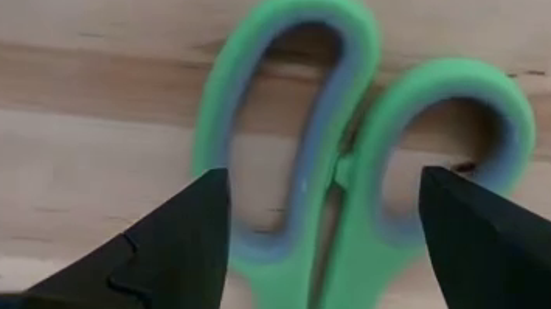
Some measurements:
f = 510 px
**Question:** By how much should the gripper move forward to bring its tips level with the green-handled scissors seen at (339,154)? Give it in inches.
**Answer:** approx. 0.6 in

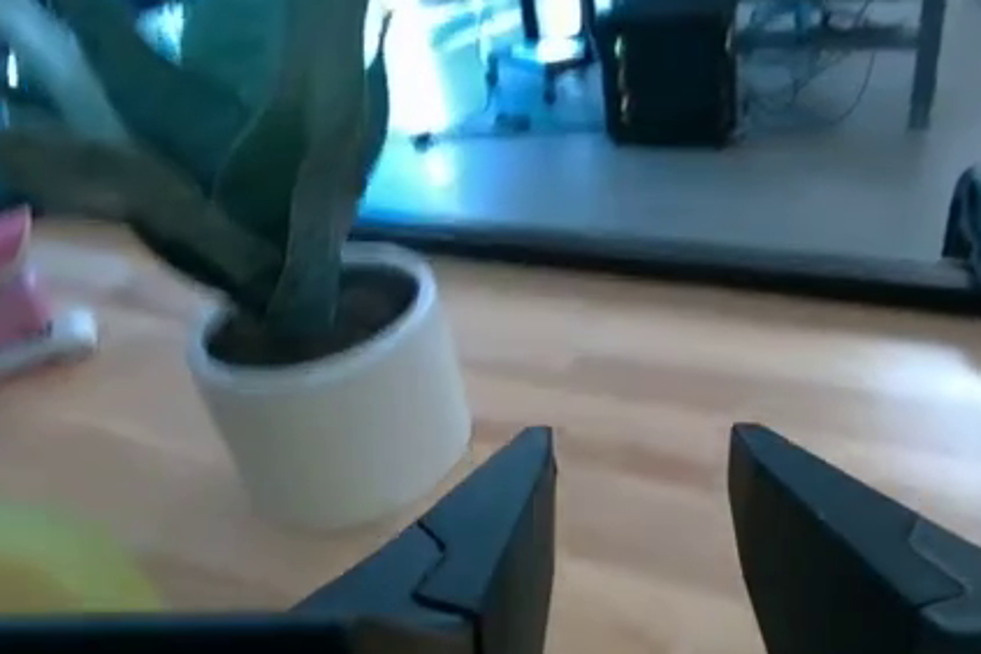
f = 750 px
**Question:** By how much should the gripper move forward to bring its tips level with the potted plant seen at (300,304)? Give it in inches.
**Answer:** approx. 6.3 in

